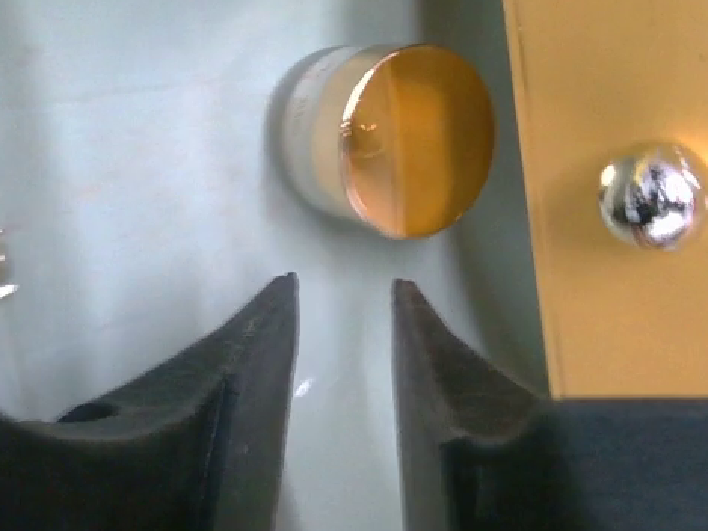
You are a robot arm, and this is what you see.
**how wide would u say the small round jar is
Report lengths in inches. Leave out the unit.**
2.5

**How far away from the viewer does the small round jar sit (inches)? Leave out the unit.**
7.0

